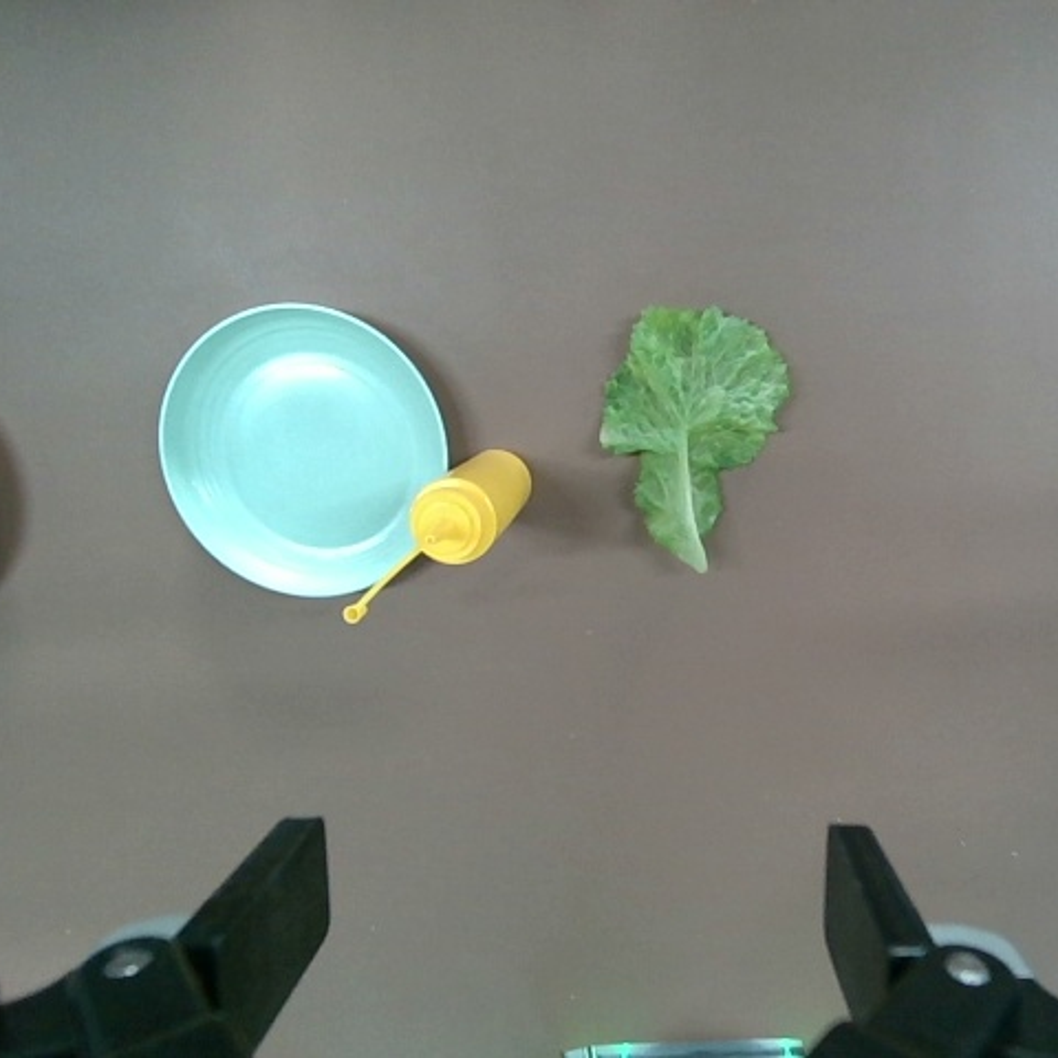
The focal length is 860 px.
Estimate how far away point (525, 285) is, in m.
0.569
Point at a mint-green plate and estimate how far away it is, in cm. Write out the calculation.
Position in the image: (305, 441)
Edges: (242, 575), (354, 321)
Span in pixels = √((354 − 242)² + (575 − 321)²) = 278 px
Real span ≈ 19.6 cm
Distance = focal length × real span ÷ span in pixels = 860 × 19.6 ÷ 278 = 60.6 cm
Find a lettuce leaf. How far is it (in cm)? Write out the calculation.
Position in the image: (695, 395)
Edges: (640, 509), (735, 317)
Span in pixels = √((735 − 640)² + (509 − 317)²) = 214 px
Real span ≈ 14.2 cm
Distance = focal length × real span ÷ span in pixels = 860 × 14.2 ÷ 214 = 57.1 cm
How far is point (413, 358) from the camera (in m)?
0.582
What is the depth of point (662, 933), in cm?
67.5
